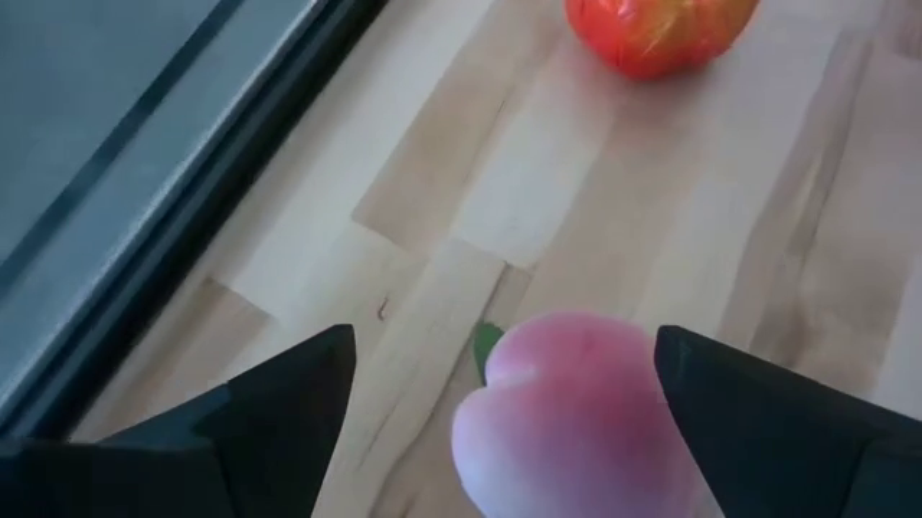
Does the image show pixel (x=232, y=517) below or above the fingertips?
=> Below.
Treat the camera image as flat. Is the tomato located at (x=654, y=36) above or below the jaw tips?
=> Above.
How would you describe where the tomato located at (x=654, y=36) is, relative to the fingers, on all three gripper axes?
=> 68 millimetres right, 78 millimetres up, 116 millimetres forward.
